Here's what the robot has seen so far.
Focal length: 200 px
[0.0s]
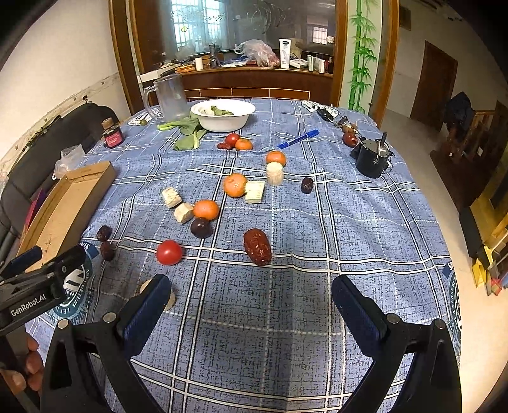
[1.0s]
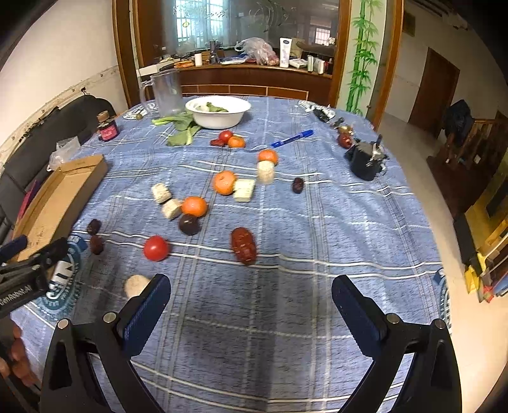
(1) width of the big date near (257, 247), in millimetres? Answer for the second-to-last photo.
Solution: Just about 28 mm.
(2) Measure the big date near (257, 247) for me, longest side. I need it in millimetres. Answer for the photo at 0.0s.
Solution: Approximately 44 mm.
